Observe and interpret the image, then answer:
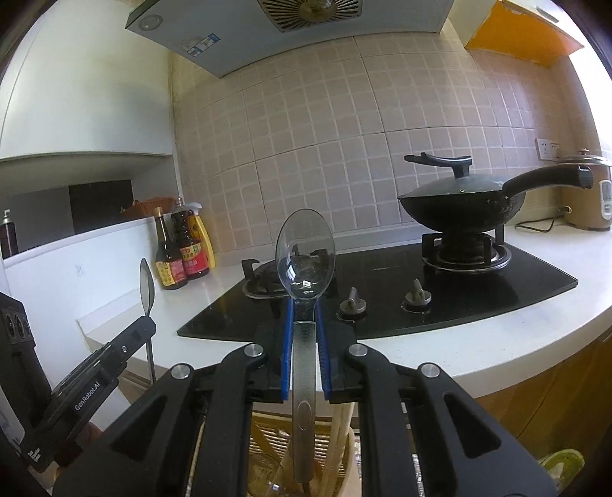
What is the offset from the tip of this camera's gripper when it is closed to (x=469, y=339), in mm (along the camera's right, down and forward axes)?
(192, 70, 83)

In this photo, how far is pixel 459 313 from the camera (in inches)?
10.36

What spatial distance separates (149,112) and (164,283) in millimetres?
671

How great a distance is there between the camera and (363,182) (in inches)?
28.21

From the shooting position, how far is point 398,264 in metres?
0.500

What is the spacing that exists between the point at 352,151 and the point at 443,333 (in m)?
0.618

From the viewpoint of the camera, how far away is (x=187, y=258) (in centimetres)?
72.8

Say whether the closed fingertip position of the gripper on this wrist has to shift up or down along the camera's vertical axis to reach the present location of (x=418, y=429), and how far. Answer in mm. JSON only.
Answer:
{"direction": "down", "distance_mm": 19}

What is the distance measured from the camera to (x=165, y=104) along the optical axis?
0.740 meters

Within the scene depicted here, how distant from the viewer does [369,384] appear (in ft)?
0.200

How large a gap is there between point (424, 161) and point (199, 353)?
50.6cm

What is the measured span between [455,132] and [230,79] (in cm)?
84.4

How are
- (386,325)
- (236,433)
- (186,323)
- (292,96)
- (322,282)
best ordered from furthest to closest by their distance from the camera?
(292,96), (186,323), (386,325), (322,282), (236,433)

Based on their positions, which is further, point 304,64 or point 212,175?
point 212,175

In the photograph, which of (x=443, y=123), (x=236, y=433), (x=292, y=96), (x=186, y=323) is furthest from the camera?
(x=292, y=96)

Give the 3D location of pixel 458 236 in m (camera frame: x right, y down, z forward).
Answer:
(0.331, -0.026, 0.434)

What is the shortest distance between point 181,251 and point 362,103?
772 millimetres

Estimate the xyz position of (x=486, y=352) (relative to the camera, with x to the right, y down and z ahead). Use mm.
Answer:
(197, 113, 181)

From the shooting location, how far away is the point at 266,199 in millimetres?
804

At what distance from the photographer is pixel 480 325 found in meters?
0.225

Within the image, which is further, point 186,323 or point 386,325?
point 186,323

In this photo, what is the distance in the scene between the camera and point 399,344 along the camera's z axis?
0.820 ft

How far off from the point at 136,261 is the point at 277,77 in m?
0.797

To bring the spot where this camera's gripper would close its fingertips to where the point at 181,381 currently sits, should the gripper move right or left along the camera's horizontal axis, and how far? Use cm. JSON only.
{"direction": "left", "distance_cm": 4.1}

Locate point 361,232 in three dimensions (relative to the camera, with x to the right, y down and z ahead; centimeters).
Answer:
(18.1, -5.2, 74.3)

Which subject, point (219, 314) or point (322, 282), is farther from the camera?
point (219, 314)

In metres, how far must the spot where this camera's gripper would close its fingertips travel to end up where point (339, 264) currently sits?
0.477
